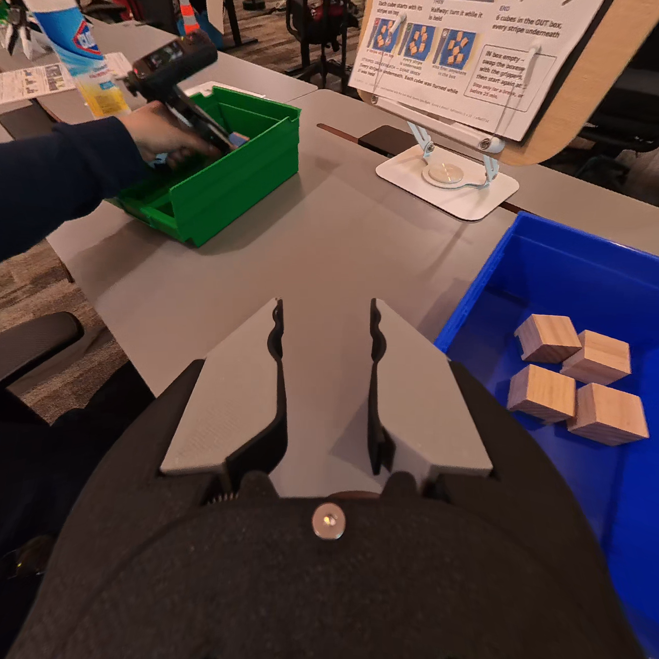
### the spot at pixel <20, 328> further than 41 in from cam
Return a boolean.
False

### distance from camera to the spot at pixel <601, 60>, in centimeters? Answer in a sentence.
The spot at pixel <601, 60> is at a depth of 27.2 cm.

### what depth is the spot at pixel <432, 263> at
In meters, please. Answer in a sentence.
The z-distance from the camera to the spot at pixel <432, 263> is 0.414 m.

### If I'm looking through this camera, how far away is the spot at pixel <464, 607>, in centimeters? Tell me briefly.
The depth of the spot at pixel <464, 607> is 4.1 cm.

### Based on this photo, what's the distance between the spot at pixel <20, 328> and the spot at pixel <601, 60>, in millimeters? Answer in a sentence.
The distance separating the spot at pixel <20, 328> and the spot at pixel <601, 60> is roughly 808 mm.

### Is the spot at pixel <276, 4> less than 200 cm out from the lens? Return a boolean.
False

